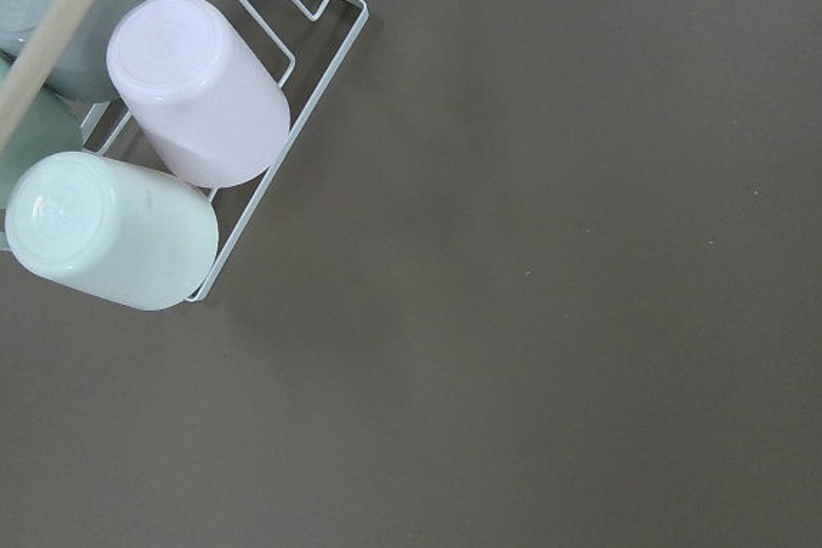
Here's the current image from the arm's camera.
> Does the cup located at 119,232 surpass 10 centimetres in width?
no
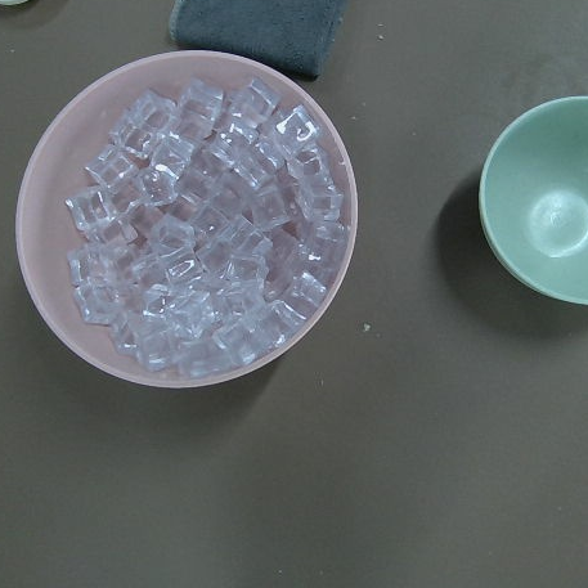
> Does the pink bowl surpass 40 centimetres in width?
no
